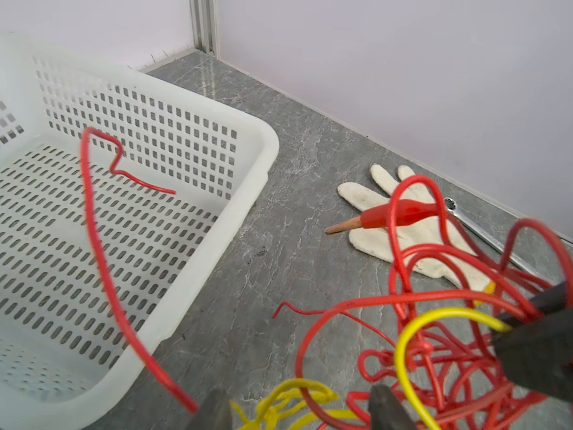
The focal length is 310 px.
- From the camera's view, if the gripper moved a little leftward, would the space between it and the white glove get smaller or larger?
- Larger.
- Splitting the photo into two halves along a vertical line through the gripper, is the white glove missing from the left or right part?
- Left.
